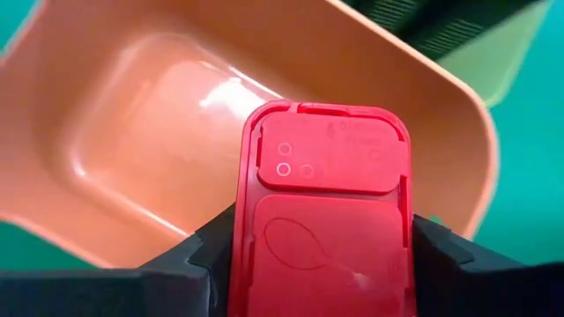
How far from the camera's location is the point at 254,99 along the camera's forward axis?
182mm

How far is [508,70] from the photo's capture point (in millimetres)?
130

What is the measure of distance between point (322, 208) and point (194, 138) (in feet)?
0.415

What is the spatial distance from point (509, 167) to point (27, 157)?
0.991 feet

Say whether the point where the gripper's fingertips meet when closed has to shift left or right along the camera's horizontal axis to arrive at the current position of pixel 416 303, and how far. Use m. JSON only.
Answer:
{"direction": "right", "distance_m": 0.024}

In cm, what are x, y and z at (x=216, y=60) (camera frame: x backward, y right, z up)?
(-18.0, -4.4, 6.3)

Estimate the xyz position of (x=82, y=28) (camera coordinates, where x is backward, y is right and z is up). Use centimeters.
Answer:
(-13.8, -9.9, 6.4)

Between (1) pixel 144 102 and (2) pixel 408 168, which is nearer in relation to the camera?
(2) pixel 408 168

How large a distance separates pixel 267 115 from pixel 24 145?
0.137m

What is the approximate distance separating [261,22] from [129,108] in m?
0.096

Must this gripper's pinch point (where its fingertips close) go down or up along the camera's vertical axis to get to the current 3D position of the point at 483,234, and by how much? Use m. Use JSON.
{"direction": "down", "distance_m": 0.036}

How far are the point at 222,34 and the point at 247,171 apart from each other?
0.389 feet

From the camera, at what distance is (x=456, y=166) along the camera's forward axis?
0.136m

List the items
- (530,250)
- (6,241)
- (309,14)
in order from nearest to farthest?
1. (309,14)
2. (6,241)
3. (530,250)

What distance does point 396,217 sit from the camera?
74 mm

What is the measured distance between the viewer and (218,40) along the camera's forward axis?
0.562 ft

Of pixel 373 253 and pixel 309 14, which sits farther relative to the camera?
pixel 309 14

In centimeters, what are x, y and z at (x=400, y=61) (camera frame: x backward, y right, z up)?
(-11.1, 4.5, 3.8)

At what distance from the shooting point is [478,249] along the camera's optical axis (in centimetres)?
6.5

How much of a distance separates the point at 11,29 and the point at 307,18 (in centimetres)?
18.0

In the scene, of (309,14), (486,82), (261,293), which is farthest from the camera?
(486,82)

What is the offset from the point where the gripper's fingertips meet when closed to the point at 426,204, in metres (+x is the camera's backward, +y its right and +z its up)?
(-0.040, 0.063, -0.005)

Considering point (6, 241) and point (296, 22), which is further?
point (6, 241)

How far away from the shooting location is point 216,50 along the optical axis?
0.582ft

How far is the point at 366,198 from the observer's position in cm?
7.7

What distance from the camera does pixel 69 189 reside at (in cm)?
15.6

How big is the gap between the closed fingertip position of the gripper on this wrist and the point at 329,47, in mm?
71
